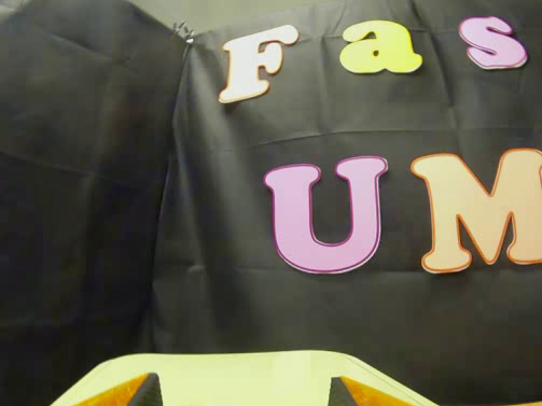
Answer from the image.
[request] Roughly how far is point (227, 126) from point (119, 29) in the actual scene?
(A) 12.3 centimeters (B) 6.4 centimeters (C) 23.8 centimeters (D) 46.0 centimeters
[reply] D
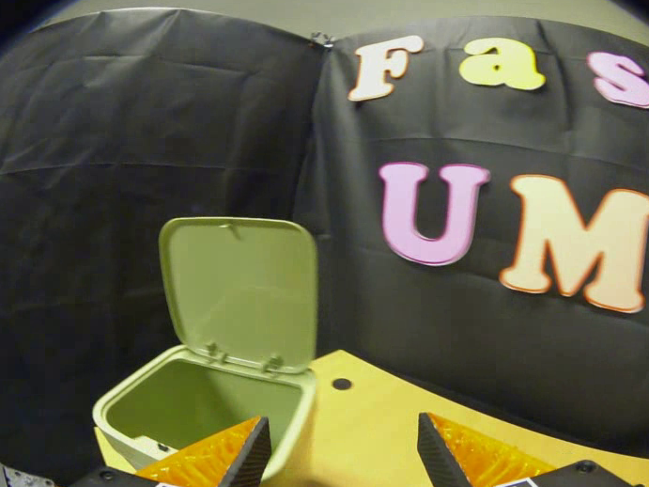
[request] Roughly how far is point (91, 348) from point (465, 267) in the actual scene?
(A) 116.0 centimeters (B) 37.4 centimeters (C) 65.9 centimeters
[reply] A
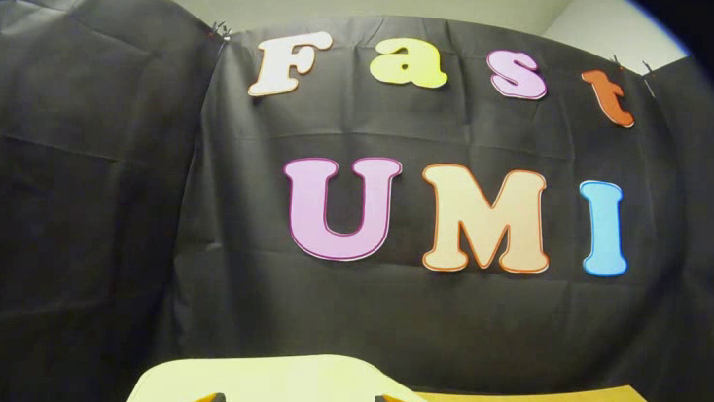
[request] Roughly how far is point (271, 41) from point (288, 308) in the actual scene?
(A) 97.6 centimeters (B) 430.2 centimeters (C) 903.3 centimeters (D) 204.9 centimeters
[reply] A
